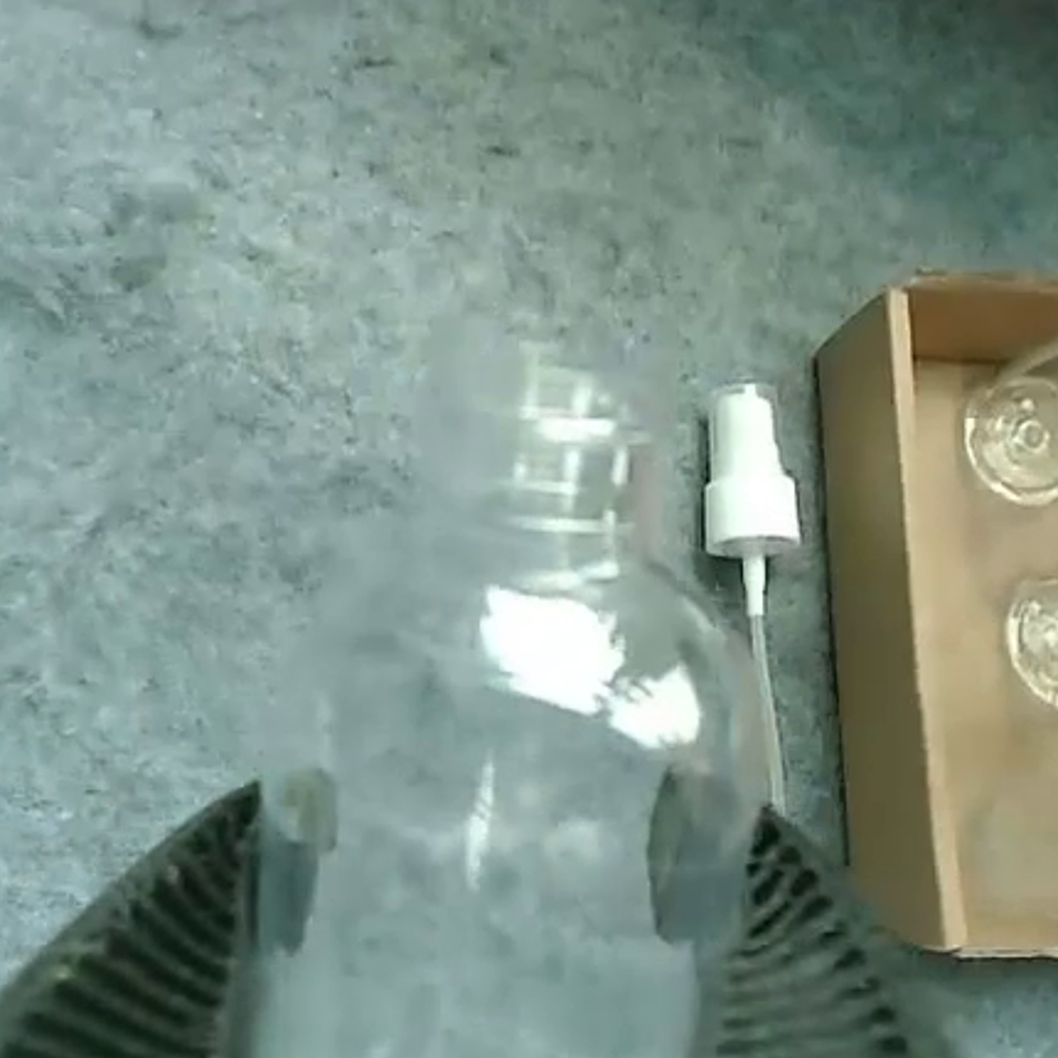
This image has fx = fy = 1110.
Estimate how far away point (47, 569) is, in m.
0.261
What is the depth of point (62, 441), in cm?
26.6
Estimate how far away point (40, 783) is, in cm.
25.3
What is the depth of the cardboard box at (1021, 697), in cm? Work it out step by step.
Actual size ≈ 15.8 cm
Edges: (1021, 276), (1021, 955)
Size in pixels = 955 - 276 = 679 px
Depth = focal length * actual size / size in pixels = 1110 * 15.8 / 679 = 25.8 cm
